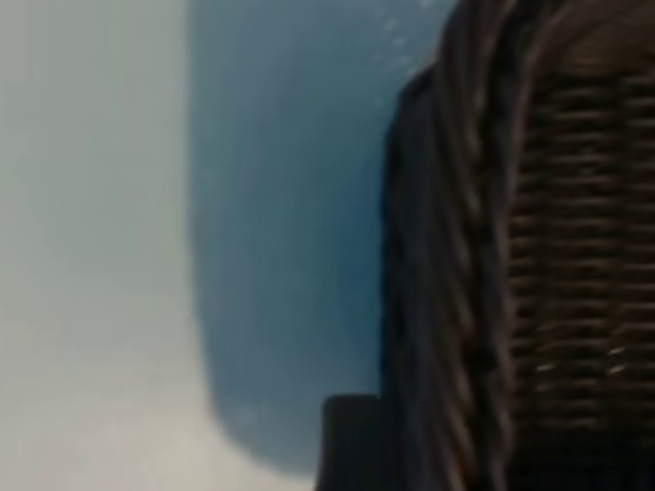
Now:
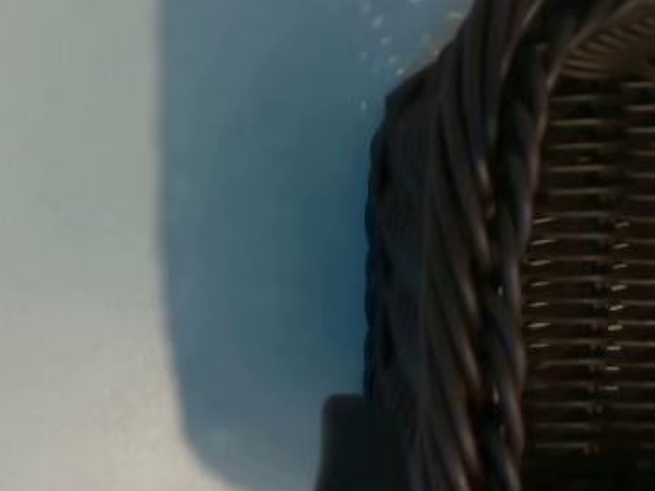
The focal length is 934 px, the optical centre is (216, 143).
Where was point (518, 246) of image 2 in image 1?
[504, 203]
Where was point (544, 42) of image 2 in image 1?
[527, 24]
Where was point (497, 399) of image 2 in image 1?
[488, 347]
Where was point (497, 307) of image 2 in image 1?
[487, 262]
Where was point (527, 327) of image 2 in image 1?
[531, 304]
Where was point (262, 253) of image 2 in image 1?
[282, 236]
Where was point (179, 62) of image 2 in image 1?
[204, 58]
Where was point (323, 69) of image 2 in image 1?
[337, 65]
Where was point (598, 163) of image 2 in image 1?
[597, 153]
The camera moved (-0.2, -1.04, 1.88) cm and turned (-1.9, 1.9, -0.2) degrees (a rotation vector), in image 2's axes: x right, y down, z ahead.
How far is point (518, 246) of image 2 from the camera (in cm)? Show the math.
Match in image 1: (504, 203)
Lens distortion: small
With the camera's turn undone = (504, 203) rotated by (1.9, -1.9, 0.2) degrees = (470, 172)
Disparity in y = 172 - 246 = -74 px
Pixels from centre = 172 - 143 = 29 px
Depth = (focal length × move down - pixels from centre × move ahead) / disparity = (934 × (-1.04) - 29 × 1.88) / (-74) = (-971.36 - 54.52) / (-74) = -1025.88 / (-74) = 13.9 cm
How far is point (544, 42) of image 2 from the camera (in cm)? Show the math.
Match in image 1: (527, 24)
Lens distortion: small
With the camera's turn undone = (527, 24) rotated by (1.9, -1.9, 0.2) degrees = (495, -5)
Disparity in x = 495 - 544 = -49 px
Pixels from centre = 495 - 216 = 279 px
Depth = (focal length × move right - pixels from centre × move ahead) / disparity = (934 × (-0.2) - 279 × 1.88) / (-49) = (-186.8 - 524.52) / (-49) = -711.32 / (-49) = 14.5 cm
